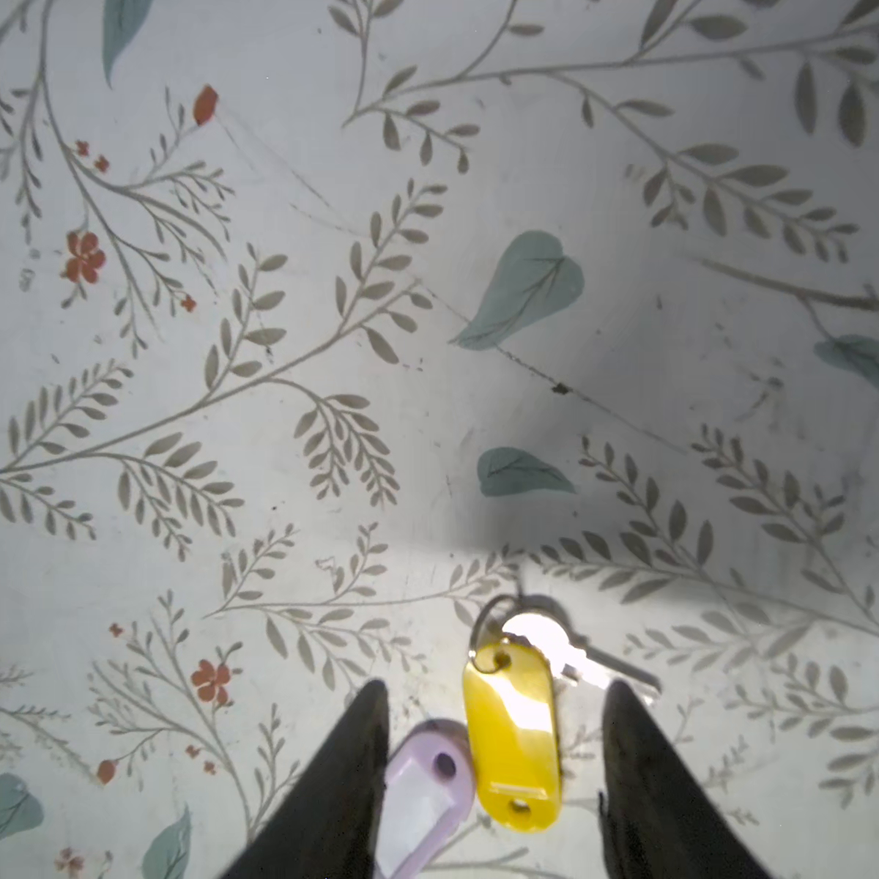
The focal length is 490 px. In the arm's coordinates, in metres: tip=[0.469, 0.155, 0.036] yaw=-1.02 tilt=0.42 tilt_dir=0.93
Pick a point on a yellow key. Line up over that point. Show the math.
Yellow key: at (510, 712)
Where the gripper would land: (519, 651)
Gap right in the picture ≈ -0.003 m
Gap up in the picture ≈ -0.014 m
Picture right, in the arm's axes = (cos(yaw), sin(yaw)) = (cos(-1.02), sin(-1.02)) = (0.523, -0.852)
Picture up, in the arm's axes = (-sin(yaw), cos(yaw)) = (0.852, 0.523)
Move = gap right × picture right + gap up × picture up = -0.003 × (0.523, -0.852) + (-0.014) × (0.852, 0.523) = (-0.013, -0.005) m
Goal = tip + move = (0.469, 0.155) + (-0.013, -0.005) = (0.456, 0.150) m
Length of the move = √((-0.013)² + (-0.005)²) = 0.014 m
Lined up before moving (within 0.02 m)? 0.014 < 0.02, so yes
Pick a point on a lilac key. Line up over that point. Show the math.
Lilac key: at (427, 803)
Where the gripper would land: (519, 651)
Gap right in the picture ≈ -0.024 m
Gap up in the picture ≈ -0.041 m
Picture right, in the arm's axes = (cos(yaw), sin(yaw)) = (cos(-1.02), sin(-1.02)) = (0.523, -0.852)
Picture up, in the arm's axes = (-sin(yaw), cos(yaw)) = (0.852, 0.523)
Move = gap right × picture right + gap up × picture up = -0.024 × (0.523, -0.852) + (-0.041) × (0.852, 0.523) = (-0.047, -0.001) m
Goal = tip + move = (0.469, 0.155) + (-0.047, -0.001) = (0.422, 0.154) m
Length of the move = √((-0.047)² + (-0.001)²) = 0.047 m
Lined up before moving (within 0.02 m)? 0.047 ≥ 0.02, so no
